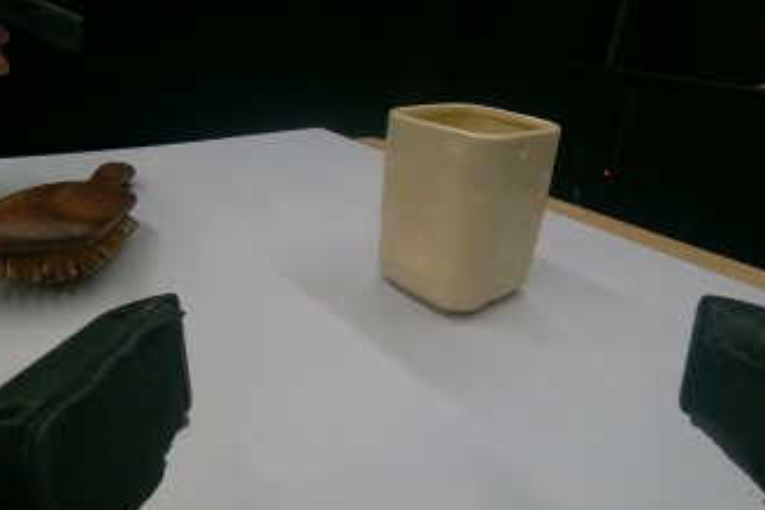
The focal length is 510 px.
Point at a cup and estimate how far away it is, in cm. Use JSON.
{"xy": [466, 208], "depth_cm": 27.3}
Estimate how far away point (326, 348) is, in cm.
27.4
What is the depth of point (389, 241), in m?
0.323
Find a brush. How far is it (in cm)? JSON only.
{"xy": [43, 227], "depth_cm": 27.3}
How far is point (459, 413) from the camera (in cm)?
23.6
